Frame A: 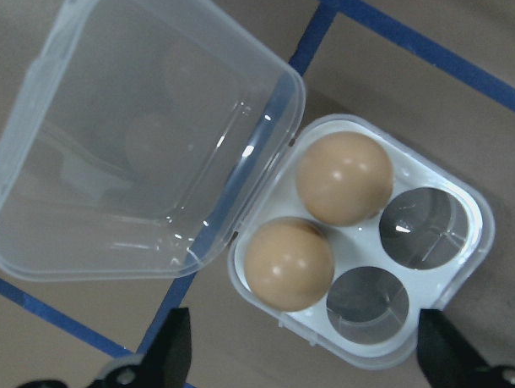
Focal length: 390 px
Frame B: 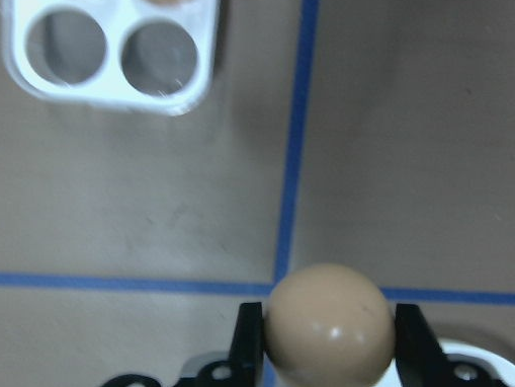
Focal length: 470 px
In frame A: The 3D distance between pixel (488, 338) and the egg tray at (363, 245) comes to 0.103 m.
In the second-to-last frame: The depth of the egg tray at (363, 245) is 0.190 m.
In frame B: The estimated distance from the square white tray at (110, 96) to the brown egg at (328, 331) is 0.176 m.
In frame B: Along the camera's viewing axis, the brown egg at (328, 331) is 0.133 m out.
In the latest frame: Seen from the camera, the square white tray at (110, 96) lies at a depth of 0.250 m.
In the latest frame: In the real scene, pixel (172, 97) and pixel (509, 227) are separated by 0.232 m, point to point.
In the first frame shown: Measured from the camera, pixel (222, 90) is 0.211 m away.
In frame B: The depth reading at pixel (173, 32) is 0.263 m.
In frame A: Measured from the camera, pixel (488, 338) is 0.220 m away.
